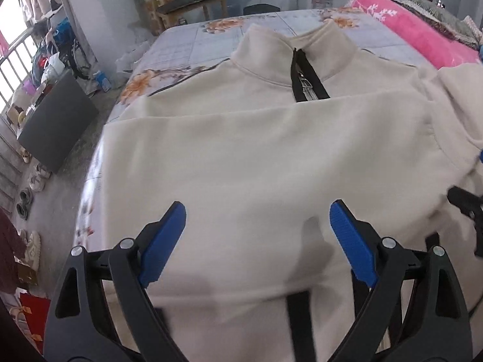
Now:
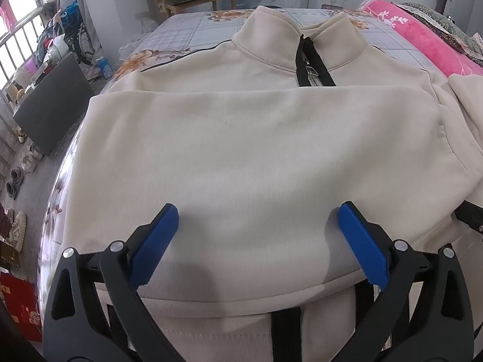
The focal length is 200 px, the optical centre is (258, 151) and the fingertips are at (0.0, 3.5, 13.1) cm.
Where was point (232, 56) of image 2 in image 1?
[232, 74]
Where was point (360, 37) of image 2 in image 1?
[350, 43]
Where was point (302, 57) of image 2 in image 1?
[296, 69]
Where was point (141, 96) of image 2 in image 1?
[156, 121]
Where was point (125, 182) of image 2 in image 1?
[154, 201]
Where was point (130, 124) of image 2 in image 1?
[150, 148]
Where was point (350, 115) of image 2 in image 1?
[341, 125]
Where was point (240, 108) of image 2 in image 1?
[245, 126]
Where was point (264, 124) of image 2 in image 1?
[267, 138]
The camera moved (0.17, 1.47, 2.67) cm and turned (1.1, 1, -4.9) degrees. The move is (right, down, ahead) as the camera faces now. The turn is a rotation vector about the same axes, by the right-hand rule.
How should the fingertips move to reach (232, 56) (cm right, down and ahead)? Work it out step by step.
Match in image 1: (232, 74)
Lens distortion: too large to triangulate
Estimated depth ~ 20.4 cm
Right of the camera ~ -2.9 cm
Down from the camera ~ -10.7 cm
Offset = (right, down, depth) - fingertips = (-2.9, -10.7, 20.4) - (0.0, 3.5, 13.1) = (-2.9, -14.2, 7.3) cm
Would the fingertips close on that exact spot? no
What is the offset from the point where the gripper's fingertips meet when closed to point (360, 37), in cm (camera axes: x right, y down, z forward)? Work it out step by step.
Match in image 1: (350, 43)
Lens distortion: too large to triangulate
Estimated depth ~ 20.5 cm
Right of the camera ~ 13.4 cm
Down from the camera ~ -15.0 cm
Offset = (right, down, depth) - fingertips = (13.4, -15.0, 20.5) - (0.0, 3.5, 13.1) = (13.4, -18.5, 7.4) cm
Would the fingertips close on that exact spot? no
